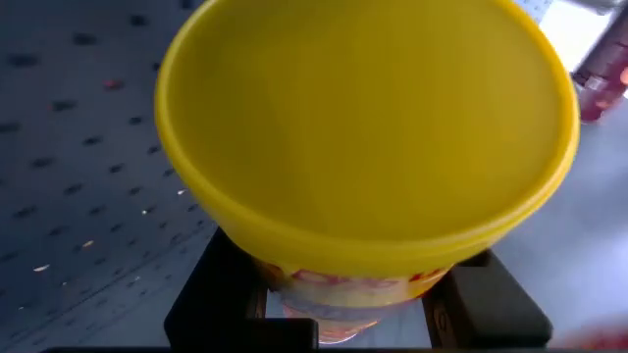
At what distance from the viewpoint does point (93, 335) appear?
0.297m

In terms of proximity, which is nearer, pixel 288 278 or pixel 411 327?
pixel 288 278

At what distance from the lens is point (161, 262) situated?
30.4 centimetres

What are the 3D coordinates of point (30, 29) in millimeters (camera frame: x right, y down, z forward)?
(-139, -74, 155)

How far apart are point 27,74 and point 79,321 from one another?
0.228m

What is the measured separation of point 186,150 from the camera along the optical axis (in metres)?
0.055

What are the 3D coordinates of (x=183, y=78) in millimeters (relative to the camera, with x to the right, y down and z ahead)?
(-25, -19, 60)

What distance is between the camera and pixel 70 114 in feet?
0.610

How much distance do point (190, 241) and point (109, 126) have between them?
0.145 m

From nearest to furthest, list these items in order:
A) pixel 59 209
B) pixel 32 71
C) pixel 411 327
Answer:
pixel 32 71 → pixel 59 209 → pixel 411 327

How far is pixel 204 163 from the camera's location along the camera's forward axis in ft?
0.179

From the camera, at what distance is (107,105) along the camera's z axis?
0.639ft

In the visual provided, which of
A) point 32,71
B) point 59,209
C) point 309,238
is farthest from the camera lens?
point 59,209

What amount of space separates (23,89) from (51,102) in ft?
0.042

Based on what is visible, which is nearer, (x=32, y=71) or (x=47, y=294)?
(x=32, y=71)

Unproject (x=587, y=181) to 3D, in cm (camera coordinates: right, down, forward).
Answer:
(31.5, 0.0, 37.4)

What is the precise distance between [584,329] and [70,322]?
448mm

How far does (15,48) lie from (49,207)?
10.5 cm

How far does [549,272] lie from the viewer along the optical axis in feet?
1.017

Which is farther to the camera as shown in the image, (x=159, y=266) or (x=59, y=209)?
(x=159, y=266)

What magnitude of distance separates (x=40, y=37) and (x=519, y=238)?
16.24 inches

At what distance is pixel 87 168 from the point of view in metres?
0.211

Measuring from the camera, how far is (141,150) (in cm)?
22.6
